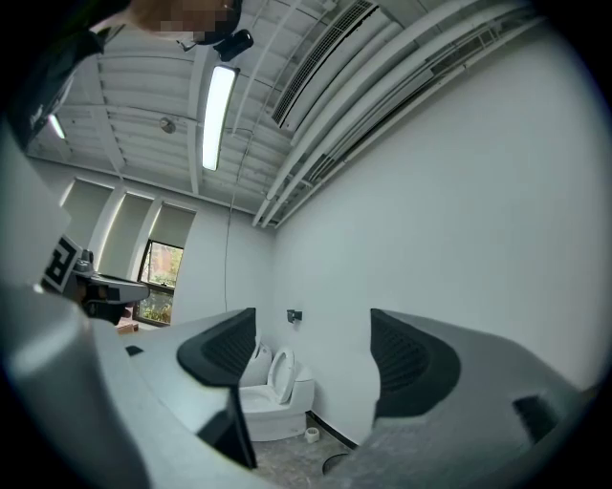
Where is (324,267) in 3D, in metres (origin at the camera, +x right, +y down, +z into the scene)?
(0.168, 0.250, 1.336)

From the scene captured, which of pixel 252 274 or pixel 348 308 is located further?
pixel 252 274

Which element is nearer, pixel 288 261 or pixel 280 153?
pixel 280 153

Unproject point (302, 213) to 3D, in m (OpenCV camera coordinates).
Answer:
(-0.061, -0.407, 2.072)

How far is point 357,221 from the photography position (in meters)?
1.124

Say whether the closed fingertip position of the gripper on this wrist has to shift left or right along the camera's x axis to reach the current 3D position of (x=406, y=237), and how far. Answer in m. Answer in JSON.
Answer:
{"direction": "right", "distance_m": 0.590}

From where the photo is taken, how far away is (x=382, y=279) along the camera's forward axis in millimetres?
818

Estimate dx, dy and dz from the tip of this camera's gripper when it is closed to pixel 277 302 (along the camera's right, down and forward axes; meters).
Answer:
(-0.430, 0.867, 1.950)

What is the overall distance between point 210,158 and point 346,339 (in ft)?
7.136

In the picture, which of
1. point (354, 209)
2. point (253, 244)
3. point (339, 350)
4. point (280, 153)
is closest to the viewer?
point (339, 350)

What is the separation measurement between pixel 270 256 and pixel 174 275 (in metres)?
1.916

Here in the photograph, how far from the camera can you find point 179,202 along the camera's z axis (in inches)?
81.62

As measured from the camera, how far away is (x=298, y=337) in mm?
1377

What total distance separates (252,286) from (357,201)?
2100 mm

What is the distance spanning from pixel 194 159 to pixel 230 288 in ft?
6.474

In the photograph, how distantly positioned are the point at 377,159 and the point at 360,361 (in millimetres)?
1524

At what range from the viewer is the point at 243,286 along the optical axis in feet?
7.363

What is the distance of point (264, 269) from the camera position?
255.9cm

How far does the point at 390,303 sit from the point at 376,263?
269 millimetres

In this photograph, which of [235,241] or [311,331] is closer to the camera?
[311,331]

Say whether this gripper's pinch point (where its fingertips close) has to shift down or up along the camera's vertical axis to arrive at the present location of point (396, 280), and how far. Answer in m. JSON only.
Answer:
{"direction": "down", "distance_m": 0.172}

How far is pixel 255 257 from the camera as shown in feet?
8.373

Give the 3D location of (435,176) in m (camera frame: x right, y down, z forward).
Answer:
(0.750, -0.381, 0.631)

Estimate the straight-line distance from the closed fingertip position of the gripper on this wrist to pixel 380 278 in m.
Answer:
0.880

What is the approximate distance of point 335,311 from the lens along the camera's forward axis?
107.1 centimetres

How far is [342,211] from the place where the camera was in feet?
4.299

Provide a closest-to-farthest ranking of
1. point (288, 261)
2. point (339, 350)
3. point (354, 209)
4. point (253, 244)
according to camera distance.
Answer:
point (339, 350) → point (354, 209) → point (288, 261) → point (253, 244)
